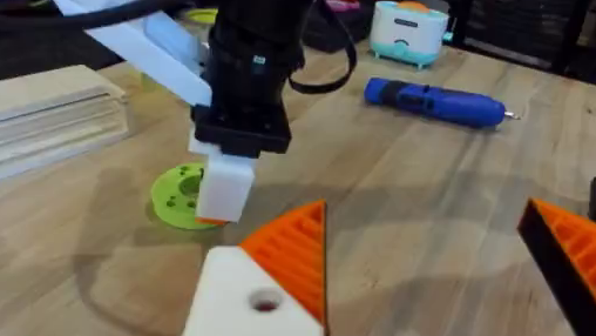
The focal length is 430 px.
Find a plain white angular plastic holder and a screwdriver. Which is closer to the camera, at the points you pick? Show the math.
Plain white angular plastic holder: at (153, 42), depth ≈ 25.6 cm
Screwdriver: at (471, 109), depth ≈ 60.6 cm
Depths: 25.6 < 60.6
Answer: plain white angular plastic holder
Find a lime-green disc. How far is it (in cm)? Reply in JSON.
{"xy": [176, 185], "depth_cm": 41.8}
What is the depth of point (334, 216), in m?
0.44
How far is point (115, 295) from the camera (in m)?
0.33
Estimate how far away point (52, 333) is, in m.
0.30
